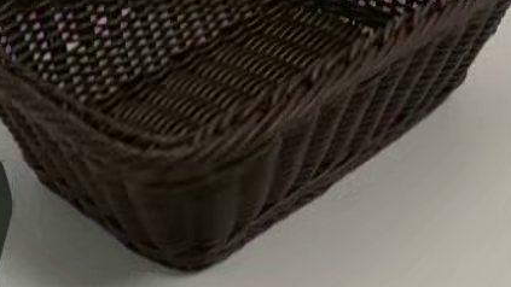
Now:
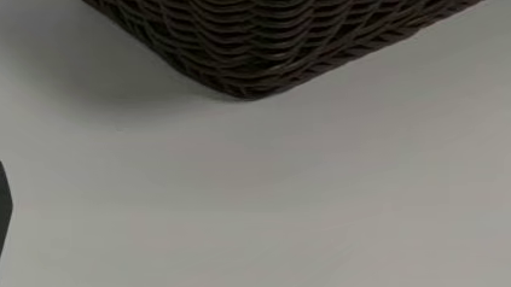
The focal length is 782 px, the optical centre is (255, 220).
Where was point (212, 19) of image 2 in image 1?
[157, 226]
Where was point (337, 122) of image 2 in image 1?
[270, 285]
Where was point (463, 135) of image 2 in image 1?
[372, 286]
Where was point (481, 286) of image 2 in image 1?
out of view
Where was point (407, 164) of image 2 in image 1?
out of view
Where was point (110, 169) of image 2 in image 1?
out of view
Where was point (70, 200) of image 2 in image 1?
out of view
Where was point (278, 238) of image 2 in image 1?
out of view
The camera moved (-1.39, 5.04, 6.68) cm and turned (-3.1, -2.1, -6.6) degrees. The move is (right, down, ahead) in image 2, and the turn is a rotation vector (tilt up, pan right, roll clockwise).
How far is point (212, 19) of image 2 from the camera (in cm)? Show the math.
Match in image 1: (157, 226)
Lens distortion: small
Without the rotation = (157, 226) rotated by (3.1, 2.1, 6.6) degrees = (188, 174)
Parallax in y = 174 − 19 = 155 px
Pixels from centre = 174 − 220 = -46 px
Depth = (focal length × move down − pixels from centre × move ahead) / parallax = (782 × 5.04 − (-46) × 6.68) / 155 = (3941.28 − (-307.28)) / 155 = 4248.56 / 155 = 27.4 cm
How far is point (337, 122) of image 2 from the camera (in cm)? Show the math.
Match in image 1: (270, 285)
Lens distortion: small
Without the rotation = (270, 285) rotated by (3.1, 2.1, 6.6) degrees = (293, 246)
Parallax in y = 246 − 122 = 124 px
Pixels from centre = 246 − 220 = 26 px
Depth = (focal length × move down − pixels from centre × move ahead) / parallax = (782 × 5.04 − 26 × 6.68) / 124 = (3941.28 − 173.68) / 124 = 3767.6 / 124 = 30.4 cm
